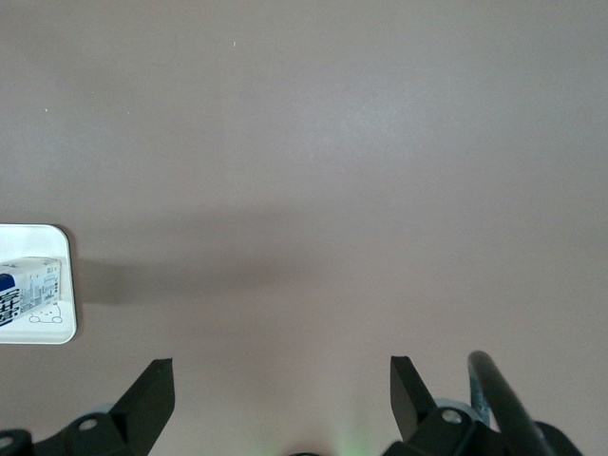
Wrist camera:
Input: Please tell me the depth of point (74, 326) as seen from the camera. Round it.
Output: Looking through the camera, point (74, 326) is about 66 centimeters away.
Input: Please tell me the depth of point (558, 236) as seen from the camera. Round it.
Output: Looking through the camera, point (558, 236) is about 63 centimeters away.
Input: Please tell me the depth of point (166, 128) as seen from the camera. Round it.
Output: Looking through the camera, point (166, 128) is about 60 centimeters away.
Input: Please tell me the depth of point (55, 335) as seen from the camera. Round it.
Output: Looking through the camera, point (55, 335) is about 66 centimeters away.
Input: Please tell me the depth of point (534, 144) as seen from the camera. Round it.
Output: Looking through the camera, point (534, 144) is about 60 centimeters away.
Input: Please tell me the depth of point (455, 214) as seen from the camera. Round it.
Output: Looking through the camera, point (455, 214) is about 62 centimeters away.
